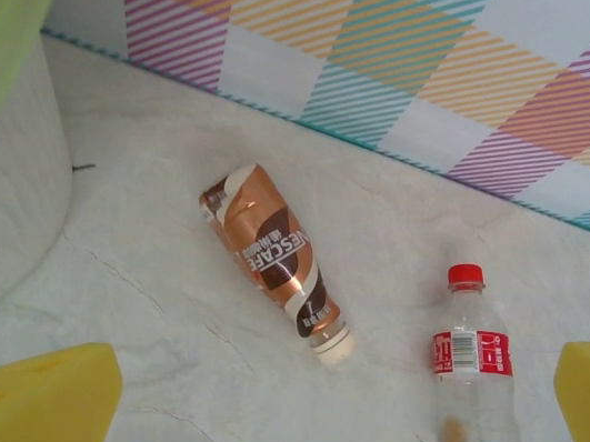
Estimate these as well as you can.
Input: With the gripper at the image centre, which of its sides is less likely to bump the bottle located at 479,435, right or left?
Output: left
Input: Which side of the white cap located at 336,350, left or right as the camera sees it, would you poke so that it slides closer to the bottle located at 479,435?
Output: left
